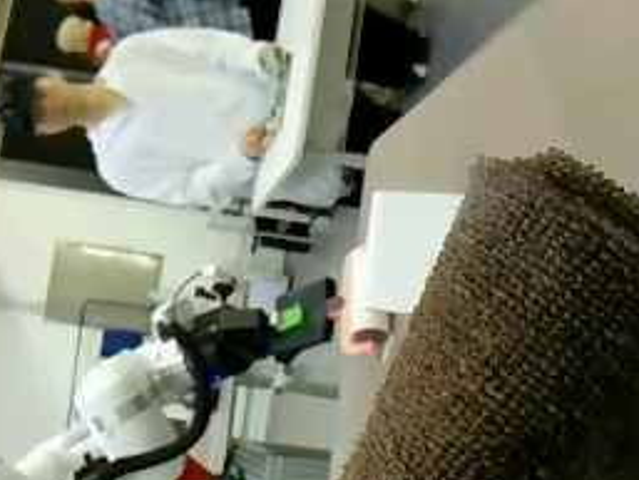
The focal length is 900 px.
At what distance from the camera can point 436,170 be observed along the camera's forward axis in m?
0.96

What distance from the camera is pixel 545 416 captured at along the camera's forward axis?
112 millimetres

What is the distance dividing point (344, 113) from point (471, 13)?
1.63 m

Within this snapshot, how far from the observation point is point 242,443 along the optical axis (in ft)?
9.18

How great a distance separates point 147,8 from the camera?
3.79m

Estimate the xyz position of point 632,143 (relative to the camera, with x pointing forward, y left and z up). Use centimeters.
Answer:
(55.7, -19.9, 6.6)

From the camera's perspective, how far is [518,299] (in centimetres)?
11.6

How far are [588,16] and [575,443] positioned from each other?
0.59m

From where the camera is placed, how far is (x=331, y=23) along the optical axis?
2.00 m

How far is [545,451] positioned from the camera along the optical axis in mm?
113

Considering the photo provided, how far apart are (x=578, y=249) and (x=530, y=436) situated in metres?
0.03

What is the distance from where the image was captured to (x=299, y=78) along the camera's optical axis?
6.601ft

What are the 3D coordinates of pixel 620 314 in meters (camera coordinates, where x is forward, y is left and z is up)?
(0.112, -0.039, -0.009)

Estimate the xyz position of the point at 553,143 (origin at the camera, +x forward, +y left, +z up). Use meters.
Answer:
(0.676, -0.177, 0.077)

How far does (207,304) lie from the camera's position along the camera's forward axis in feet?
3.87

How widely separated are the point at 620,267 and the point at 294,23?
83.70 inches
